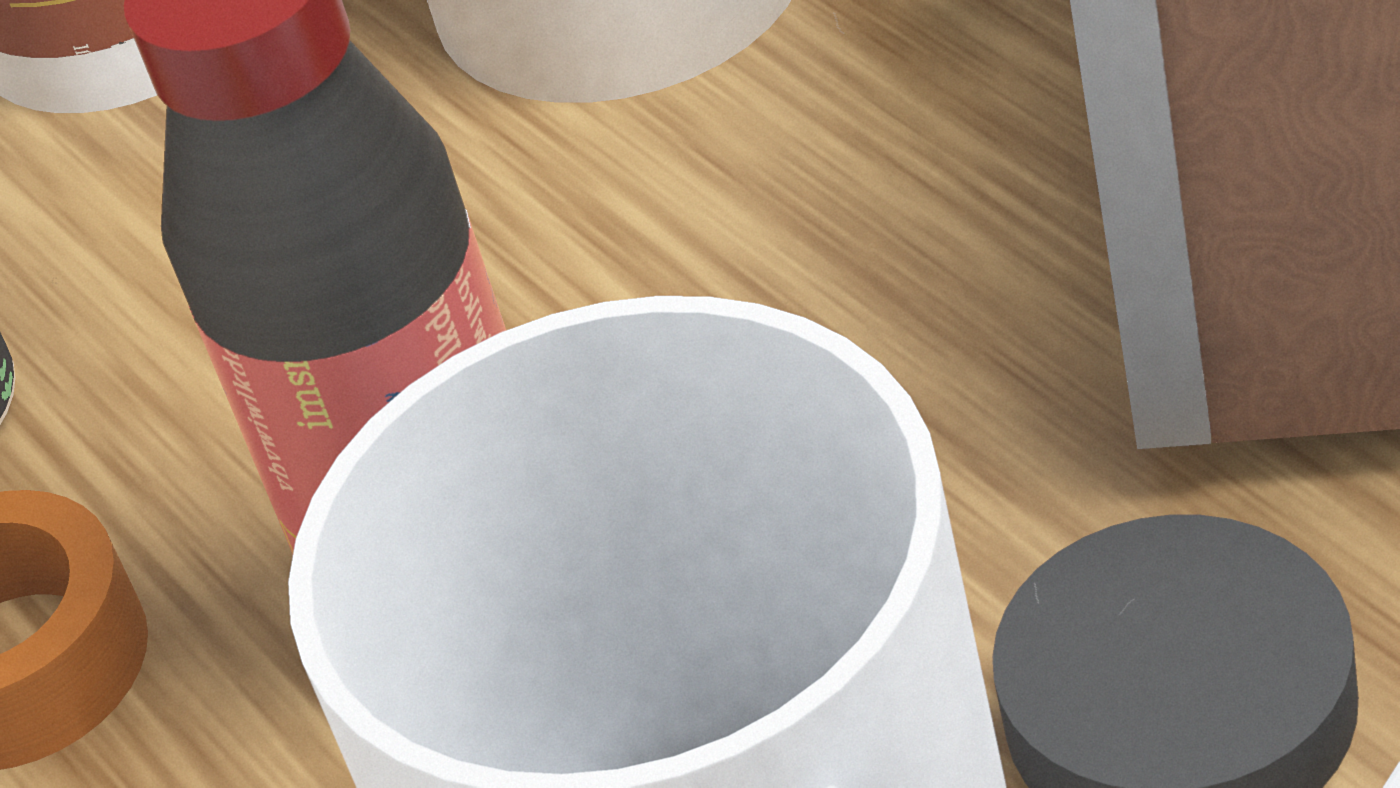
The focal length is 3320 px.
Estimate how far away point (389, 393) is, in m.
0.504
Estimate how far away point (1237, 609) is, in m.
0.513
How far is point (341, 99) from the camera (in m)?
0.481
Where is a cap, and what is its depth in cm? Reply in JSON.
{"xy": [1177, 661], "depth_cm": 50.9}
